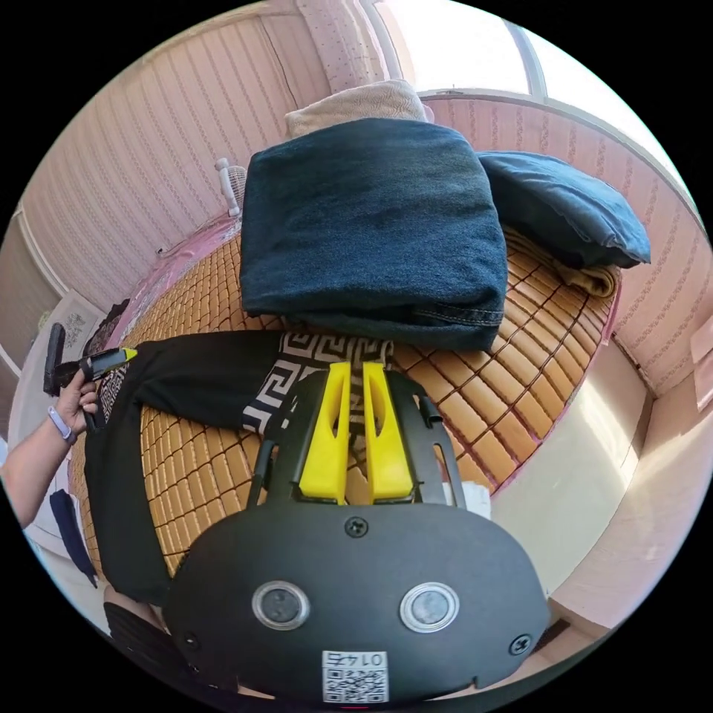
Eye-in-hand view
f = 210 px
Tell me the distance from the viewpoint to the point at (373,272). Report lengths in m. Format: JSON -> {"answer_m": 0.140}
What's the spatial distance between the point at (264,295) and the point at (339,301) in m? Format: JSON -> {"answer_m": 0.071}
Where in the image do you see a patterned cuff, and how far from the camera (in m)? Format: JSON -> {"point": [327, 356], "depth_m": 0.183}
